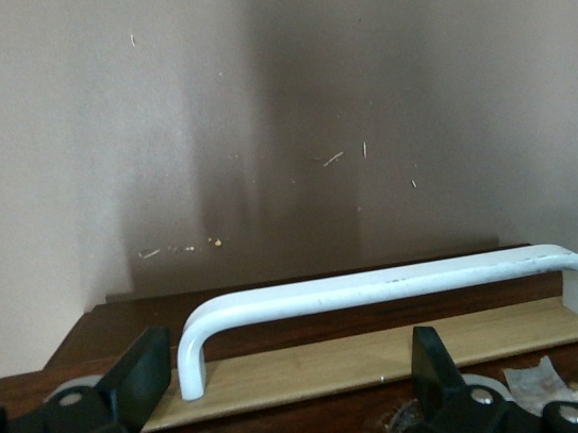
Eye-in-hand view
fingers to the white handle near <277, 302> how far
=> 2.6 centimeters.
